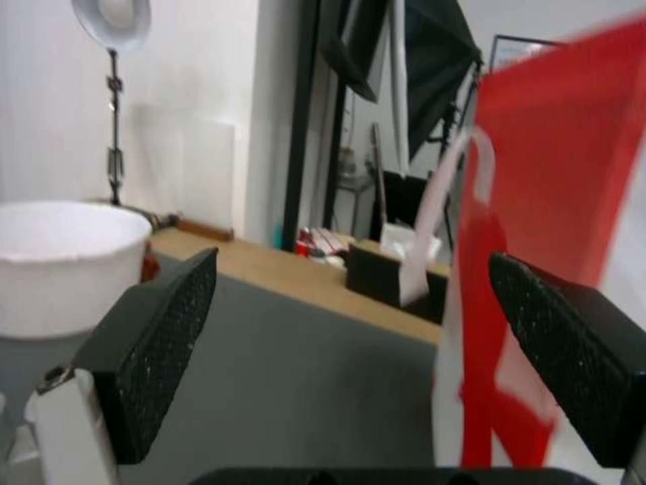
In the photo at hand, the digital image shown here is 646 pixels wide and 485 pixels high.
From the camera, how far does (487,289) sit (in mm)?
207

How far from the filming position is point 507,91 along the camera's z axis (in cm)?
19.5

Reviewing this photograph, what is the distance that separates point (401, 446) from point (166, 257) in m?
0.561

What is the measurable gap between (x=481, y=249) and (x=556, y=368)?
0.470 feet

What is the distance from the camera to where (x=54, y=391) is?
0.063m

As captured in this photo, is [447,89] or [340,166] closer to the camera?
[447,89]

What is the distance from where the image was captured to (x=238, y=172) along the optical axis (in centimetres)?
86.6

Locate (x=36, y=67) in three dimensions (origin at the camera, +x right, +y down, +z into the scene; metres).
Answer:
(-0.870, -0.400, 0.981)

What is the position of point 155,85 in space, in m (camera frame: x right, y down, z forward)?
(-0.464, -0.325, 0.893)

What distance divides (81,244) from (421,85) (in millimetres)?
1138

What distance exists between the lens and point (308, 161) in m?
1.138

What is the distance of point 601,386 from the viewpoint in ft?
0.232

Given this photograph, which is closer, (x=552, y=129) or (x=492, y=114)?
(x=552, y=129)

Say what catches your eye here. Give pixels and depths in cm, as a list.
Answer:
- grey mat (303, 377): 44.0 cm
- bag (559, 221): 14.9 cm

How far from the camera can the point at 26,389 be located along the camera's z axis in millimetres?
343

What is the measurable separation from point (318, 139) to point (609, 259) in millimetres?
1133

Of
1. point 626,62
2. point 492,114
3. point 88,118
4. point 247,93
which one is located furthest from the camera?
point 88,118

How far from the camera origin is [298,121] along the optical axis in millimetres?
945
